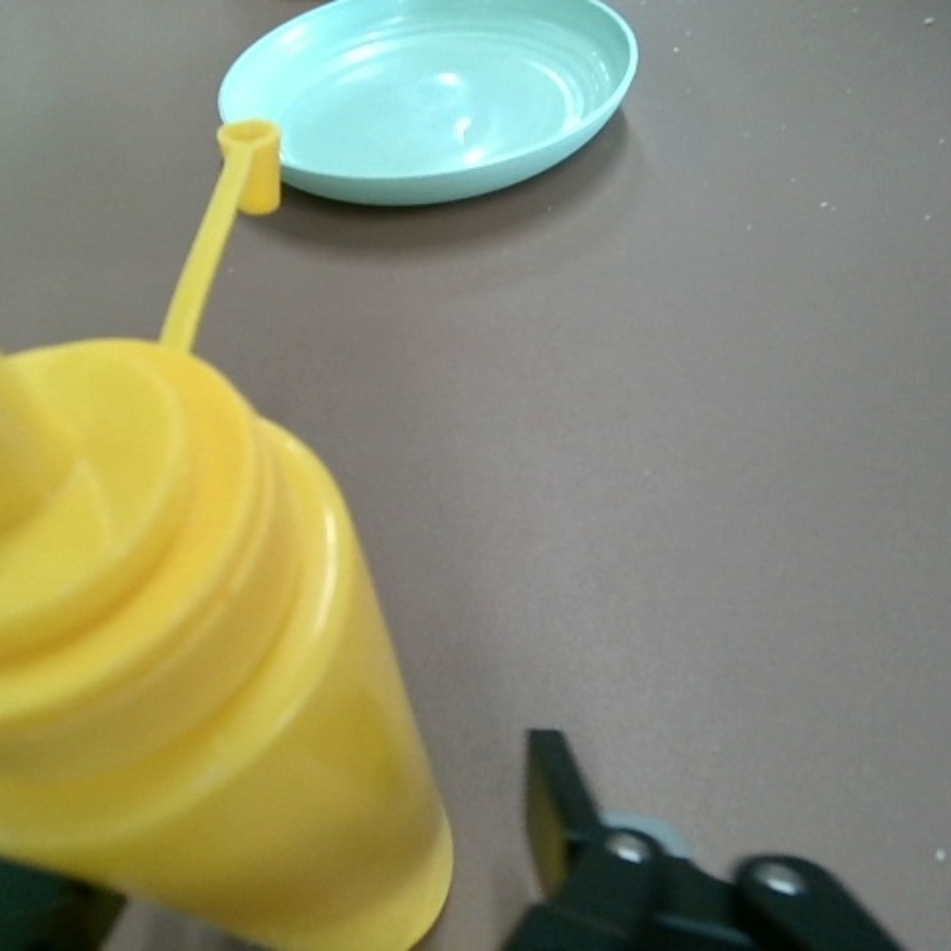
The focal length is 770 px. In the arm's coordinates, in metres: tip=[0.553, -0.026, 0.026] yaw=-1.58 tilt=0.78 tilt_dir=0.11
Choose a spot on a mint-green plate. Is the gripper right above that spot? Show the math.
Mint-green plate: at (405, 100)
Where the gripper would land: (352, 757)
Offset right in the image ~ 0.015 m
Offset up in the image ~ 0.335 m
Image right, in the arm's axes = (cos(yaw), sin(yaw)) = (cos(-1.58), sin(-1.58)) = (-0.009, -1.000)
Image up, in the arm's axes = (-sin(yaw), cos(yaw)) = (1.000, -0.009)
Move = offset right * image right + offset up * image up = 0.015 * (-0.009, -1.000) + 0.335 * (1.000, -0.009) = (0.335, -0.018) m
Goal = tip + move = (0.553, -0.026) + (0.335, -0.018) = (0.888, -0.044) m
Distance to move = sqrt(0.335**2 + (-0.018)**2) = 0.335 m
Lined up (within 0.02 m)? 0.335 >= 0.02, so no
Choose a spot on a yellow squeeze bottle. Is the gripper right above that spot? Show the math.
Yellow squeeze bottle: at (96, 623)
Where the gripper would land: (352, 757)
Offset right in the image ~ 0.004 m
Offset up in the image ~ -0.028 m, ignoring height (the point only appears above the landing spot because of the viewpoint)
Image right, in the arm's axes = (cos(yaw), sin(yaw)) = (cos(-1.58), sin(-1.58)) = (-0.009, -1.000)
Image up, in the arm's axes = (-sin(yaw), cos(yaw)) = (1.000, -0.009)
Move = offset right * image right + offset up * image up = 0.004 * (-0.009, -1.000) + (-0.028) * (1.000, -0.009) = (-0.028, -0.004) m
Goal = tip + move = (0.553, -0.026) + (-0.028, -0.004) = (0.525, -0.030) m
Distance to move = sqrt((-0.028)**2 + (-0.004)**2) = 0.028 m
Lined up (within 0.02 m)? 0.028 >= 0.02, so no
